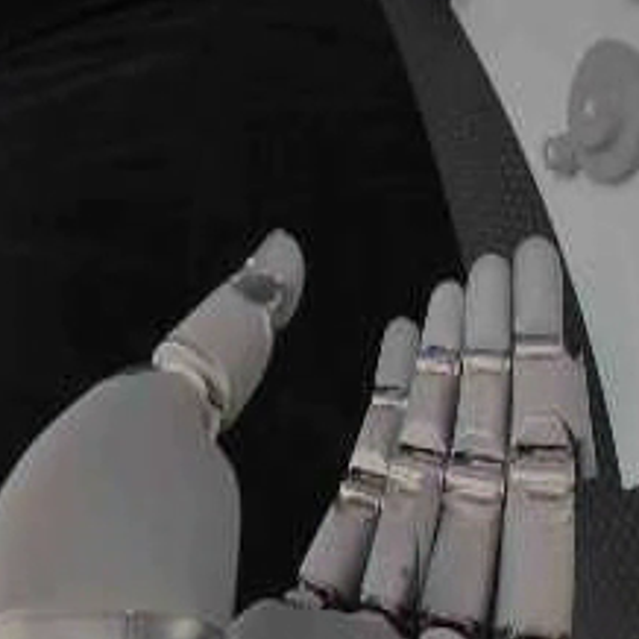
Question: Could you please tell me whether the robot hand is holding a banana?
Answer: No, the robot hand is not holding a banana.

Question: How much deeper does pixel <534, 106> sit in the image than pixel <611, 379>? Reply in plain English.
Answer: by 6.1 centimetres

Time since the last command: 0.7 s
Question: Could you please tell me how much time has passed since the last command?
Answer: It has been 0.7 s since the last command.

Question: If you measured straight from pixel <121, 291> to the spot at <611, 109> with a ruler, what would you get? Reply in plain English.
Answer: Straight line: 84.8 centimetres.

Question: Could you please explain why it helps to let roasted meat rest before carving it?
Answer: Resting lets the juices settle back through the meat, so less is lost when it is carved.

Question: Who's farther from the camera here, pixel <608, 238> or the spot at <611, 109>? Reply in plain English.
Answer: Pixel <608, 238> lies farther out.

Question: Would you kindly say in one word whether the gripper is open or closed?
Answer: Open

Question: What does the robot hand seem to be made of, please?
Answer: Hard plastic or metal

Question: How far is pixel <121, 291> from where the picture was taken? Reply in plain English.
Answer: 79.6 centimetres or so.

